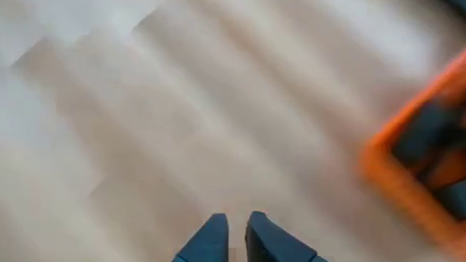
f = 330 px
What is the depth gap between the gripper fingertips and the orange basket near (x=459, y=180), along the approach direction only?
9.5 cm

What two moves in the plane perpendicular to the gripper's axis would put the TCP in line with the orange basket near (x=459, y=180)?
14.5 cm to the right, then 2.3 cm down

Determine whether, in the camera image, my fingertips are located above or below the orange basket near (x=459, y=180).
below

